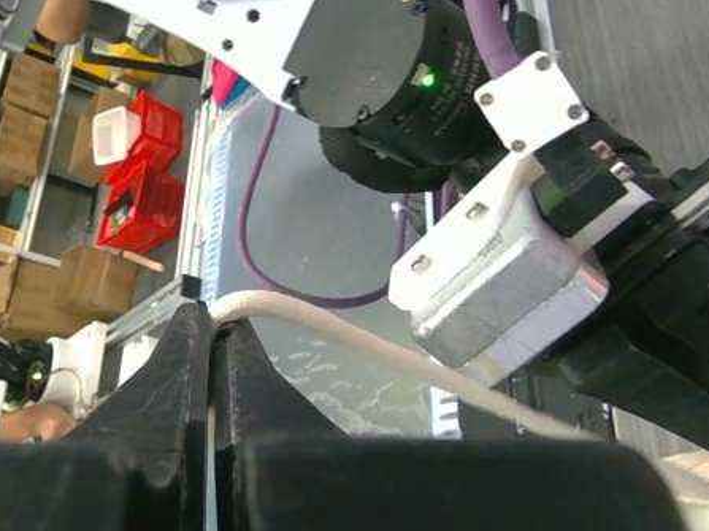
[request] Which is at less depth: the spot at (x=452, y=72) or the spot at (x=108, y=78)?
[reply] The spot at (x=452, y=72).
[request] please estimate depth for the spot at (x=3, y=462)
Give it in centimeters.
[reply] 3cm.
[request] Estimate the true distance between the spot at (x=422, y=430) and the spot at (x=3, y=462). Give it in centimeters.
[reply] 48cm.
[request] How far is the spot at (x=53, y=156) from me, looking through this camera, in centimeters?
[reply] 387cm.
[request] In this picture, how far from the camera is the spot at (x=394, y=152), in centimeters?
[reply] 24cm.
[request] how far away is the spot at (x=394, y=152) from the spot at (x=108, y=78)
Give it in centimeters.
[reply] 429cm.
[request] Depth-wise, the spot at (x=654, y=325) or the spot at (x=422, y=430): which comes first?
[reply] The spot at (x=654, y=325).
